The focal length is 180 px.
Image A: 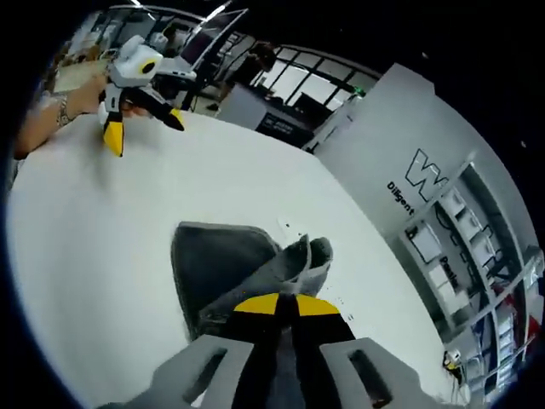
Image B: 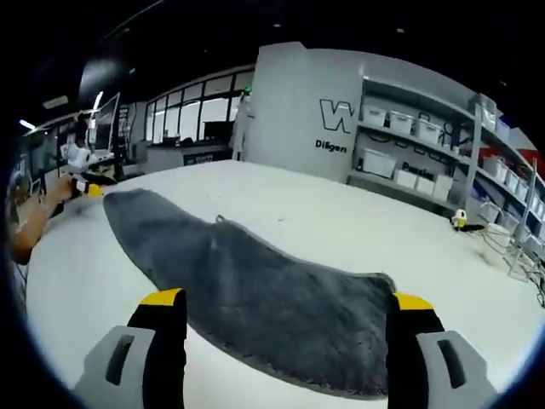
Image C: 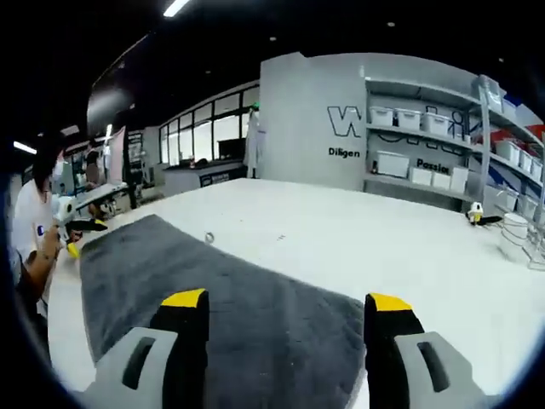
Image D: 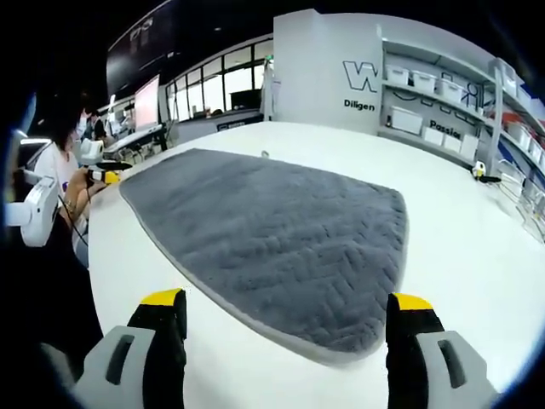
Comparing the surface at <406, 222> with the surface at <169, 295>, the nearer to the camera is the surface at <169, 295>.
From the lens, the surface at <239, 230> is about 23.3 cm away.
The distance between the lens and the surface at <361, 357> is 10.0 cm.
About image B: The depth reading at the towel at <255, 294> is 20.1 cm.
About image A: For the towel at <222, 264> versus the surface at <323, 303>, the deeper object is the towel at <222, 264>.
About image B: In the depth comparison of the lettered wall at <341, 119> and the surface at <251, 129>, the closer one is the lettered wall at <341, 119>.
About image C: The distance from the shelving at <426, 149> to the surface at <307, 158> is 178.1 cm.
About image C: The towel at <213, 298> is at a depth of 23.2 cm.
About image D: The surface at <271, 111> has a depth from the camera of 244.8 cm.
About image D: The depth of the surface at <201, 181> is 36.8 cm.
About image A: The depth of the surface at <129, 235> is 16.0 cm.
